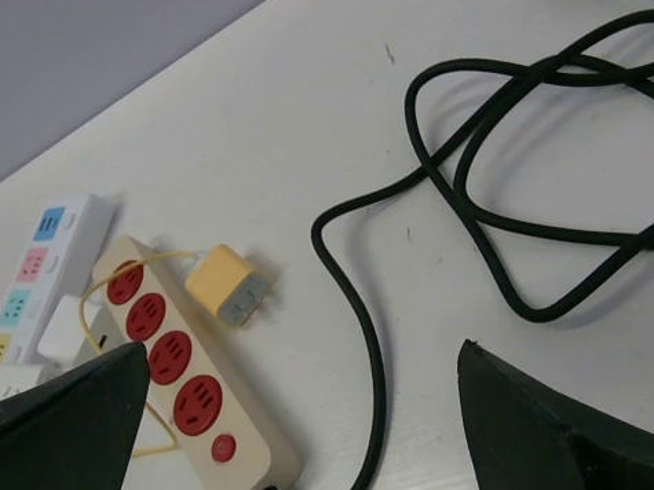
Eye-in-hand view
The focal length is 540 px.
In image coordinates where y increases downward, which object has the smaller y value: the white plug near [65, 344] or the white power strip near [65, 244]?
(A) the white plug
(B) the white power strip
-> (B)
In a y-up frame laid over the photo, is the y component of the offset vector from the white power strip toward the white plug near [65, 344] negative or positive?
(A) negative
(B) positive
-> (A)
If you cut the photo vertically between the white power strip and the yellow plug near [223, 282], would the yellow plug near [223, 282] be on the left-hand piece?
(A) yes
(B) no
-> (B)
Seen from in front of a backlit sign showing this photo, does the yellow plug near [223, 282] appear to the left or right of the white plug near [65, 344]?
(A) right
(B) left
-> (A)
Which side of the white plug near [65, 344] would you tap to send it toward the middle of the picture, right or left?
(A) right
(B) left
-> (B)
Taking x to grow rightward, would the offset dx = x_centre - x_object for the white power strip be negative or positive?
(A) positive
(B) negative
-> (A)
